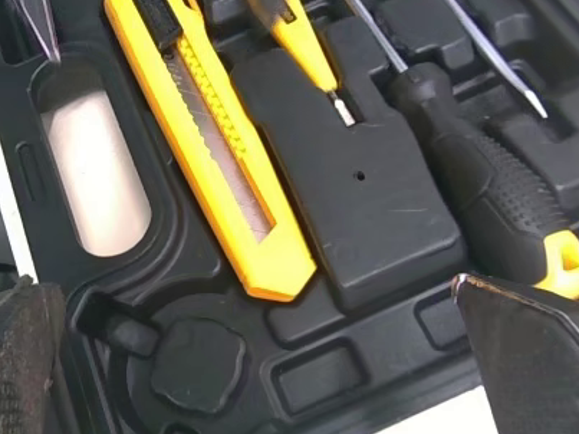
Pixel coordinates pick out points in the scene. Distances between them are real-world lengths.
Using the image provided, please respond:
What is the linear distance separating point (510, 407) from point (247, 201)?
0.111 m

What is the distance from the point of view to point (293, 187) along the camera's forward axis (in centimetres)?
17.6

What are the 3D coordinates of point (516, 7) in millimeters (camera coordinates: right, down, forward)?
(74, -69, 197)

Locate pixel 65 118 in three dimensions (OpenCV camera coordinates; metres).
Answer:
(-0.085, -0.038, 0.208)

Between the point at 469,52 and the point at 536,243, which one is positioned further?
the point at 469,52

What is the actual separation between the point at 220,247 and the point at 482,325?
9.4 centimetres

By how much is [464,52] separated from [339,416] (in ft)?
0.410

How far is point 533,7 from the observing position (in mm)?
193

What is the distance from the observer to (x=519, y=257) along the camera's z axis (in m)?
0.158

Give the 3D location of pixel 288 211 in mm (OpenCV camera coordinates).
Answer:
(-1, -2, 175)

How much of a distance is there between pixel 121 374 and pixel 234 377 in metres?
0.034

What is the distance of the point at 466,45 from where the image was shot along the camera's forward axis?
19.5cm

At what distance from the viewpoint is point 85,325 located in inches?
6.30

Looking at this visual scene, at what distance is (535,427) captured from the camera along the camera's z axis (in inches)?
3.14

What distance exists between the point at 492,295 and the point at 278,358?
0.084 meters

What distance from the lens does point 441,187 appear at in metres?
0.177

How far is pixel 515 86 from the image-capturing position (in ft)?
0.617

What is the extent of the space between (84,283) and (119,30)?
9.6 cm

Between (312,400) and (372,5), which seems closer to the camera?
(312,400)

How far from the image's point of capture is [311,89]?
0.191 meters
